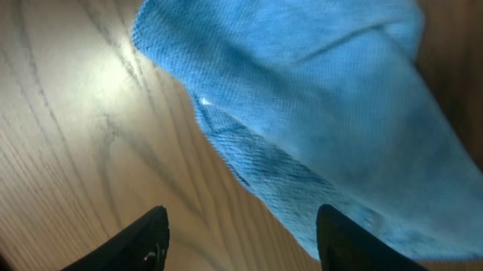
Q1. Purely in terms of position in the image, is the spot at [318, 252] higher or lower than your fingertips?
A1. lower

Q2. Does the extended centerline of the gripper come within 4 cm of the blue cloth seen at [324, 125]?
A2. no

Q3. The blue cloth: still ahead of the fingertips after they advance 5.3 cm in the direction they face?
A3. yes

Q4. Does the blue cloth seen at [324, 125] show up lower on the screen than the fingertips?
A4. no

